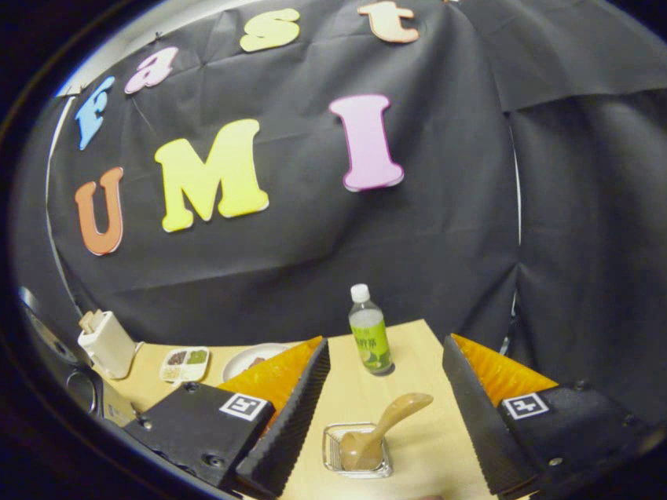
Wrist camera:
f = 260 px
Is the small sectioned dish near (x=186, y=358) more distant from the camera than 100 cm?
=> No.
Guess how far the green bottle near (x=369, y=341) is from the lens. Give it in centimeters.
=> Roughly 41.7 cm.
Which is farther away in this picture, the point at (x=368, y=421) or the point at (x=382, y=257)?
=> The point at (x=382, y=257).
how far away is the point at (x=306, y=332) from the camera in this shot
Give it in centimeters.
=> Roughly 78.1 cm.
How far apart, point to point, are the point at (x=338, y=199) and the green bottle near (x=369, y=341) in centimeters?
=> Roughly 43.6 cm.
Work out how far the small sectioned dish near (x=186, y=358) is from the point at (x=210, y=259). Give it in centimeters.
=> Roughly 34.7 cm.
